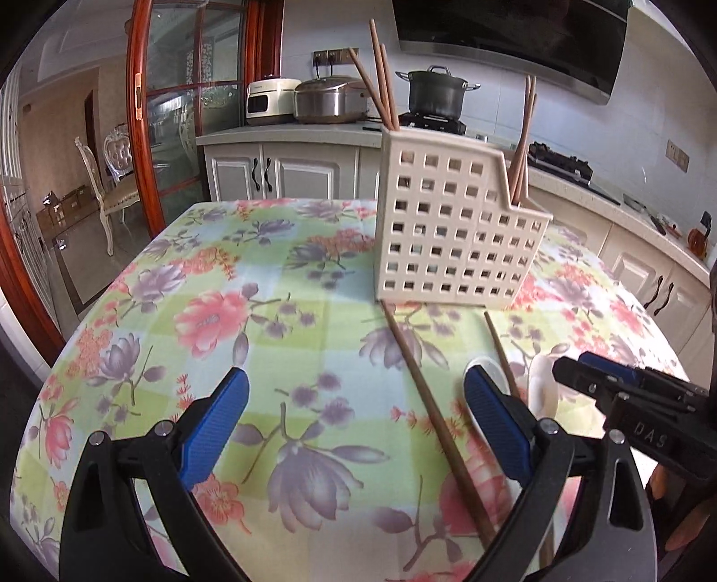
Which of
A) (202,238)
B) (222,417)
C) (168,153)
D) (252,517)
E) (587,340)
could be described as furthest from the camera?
(168,153)

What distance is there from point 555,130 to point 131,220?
3.62 metres

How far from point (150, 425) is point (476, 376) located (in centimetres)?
20.7

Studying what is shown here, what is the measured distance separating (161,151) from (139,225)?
179.8cm

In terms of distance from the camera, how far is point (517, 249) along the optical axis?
20.8cm

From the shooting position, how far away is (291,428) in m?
0.16

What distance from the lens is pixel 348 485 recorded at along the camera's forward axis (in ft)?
0.43

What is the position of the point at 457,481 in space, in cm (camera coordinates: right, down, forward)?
(6.0, 11.2, 13.1)

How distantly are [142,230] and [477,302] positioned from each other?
9.598 ft

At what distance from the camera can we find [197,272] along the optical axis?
28.0cm

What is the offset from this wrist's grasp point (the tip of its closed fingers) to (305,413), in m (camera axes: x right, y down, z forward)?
(-0.033, 0.042, 0.035)

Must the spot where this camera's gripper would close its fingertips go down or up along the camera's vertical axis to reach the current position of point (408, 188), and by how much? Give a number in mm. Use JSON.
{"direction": "up", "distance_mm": 109}

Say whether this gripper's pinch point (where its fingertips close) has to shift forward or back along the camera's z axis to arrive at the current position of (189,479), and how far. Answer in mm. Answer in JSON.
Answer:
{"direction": "back", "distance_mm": 76}

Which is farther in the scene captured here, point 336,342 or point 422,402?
point 336,342

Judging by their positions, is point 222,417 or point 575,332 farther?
point 575,332

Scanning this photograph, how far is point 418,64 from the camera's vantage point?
35.09 inches

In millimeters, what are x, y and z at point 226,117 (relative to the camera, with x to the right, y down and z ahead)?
(-723, -977, 1168)

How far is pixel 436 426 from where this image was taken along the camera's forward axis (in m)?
0.16

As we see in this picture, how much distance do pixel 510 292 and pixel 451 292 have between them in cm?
6.4

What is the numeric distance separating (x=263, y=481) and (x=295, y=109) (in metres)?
1.19

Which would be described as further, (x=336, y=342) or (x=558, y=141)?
(x=558, y=141)

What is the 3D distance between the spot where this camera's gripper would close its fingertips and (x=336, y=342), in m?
0.09

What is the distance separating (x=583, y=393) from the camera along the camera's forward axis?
0.12m

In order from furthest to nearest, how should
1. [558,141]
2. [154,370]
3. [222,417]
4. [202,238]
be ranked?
1. [558,141]
2. [202,238]
3. [154,370]
4. [222,417]

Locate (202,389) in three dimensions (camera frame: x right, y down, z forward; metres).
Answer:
(-0.112, 0.069, 0.170)

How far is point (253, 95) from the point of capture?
92.3 cm

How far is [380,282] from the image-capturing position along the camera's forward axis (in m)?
0.24
